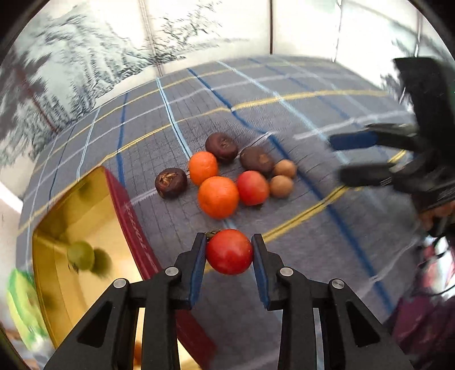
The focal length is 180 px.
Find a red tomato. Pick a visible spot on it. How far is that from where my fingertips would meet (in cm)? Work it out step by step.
Where the fingertips would meet: at (227, 238), depth ≈ 13.1 cm
Red tomato: at (229, 251), depth ≈ 10.4 cm
Forward = object depth - fingertip depth = 10.4 - 13.1 = -2.7 cm
Right of the fingertips ≈ 0.1 cm
Down from the fingertips ≈ 0.2 cm
Straight-line distance = √(forward² + right² + down²) = √((-2.7)² + 0.1² + 0.2²) = 2.7 cm
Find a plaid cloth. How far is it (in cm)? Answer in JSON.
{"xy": [284, 85], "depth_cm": 33.4}
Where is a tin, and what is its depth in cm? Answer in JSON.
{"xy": [134, 228], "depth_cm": 15.0}
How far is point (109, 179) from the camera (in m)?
0.159
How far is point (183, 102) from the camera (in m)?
0.313
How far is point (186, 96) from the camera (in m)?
0.329
